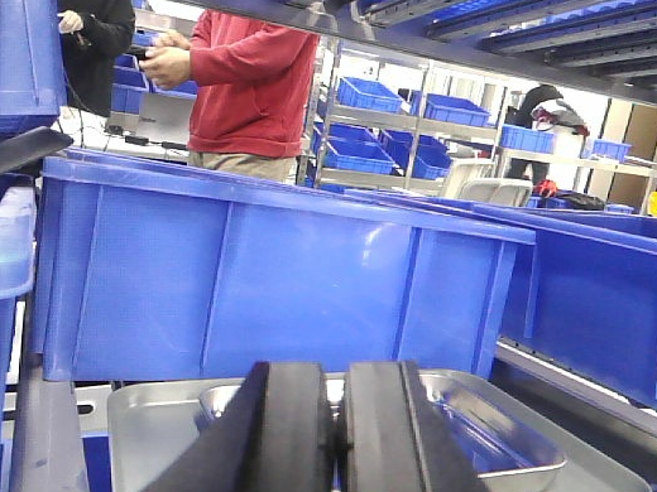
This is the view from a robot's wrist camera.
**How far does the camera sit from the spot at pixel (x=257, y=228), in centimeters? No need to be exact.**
~53 centimeters

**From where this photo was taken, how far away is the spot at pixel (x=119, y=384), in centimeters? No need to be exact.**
~51 centimeters

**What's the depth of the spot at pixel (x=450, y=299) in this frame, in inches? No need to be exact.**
~26 inches

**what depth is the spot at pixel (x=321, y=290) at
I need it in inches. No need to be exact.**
~23 inches

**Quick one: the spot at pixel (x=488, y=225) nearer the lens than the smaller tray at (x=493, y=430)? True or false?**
false

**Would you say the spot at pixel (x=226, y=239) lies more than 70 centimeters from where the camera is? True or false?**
false

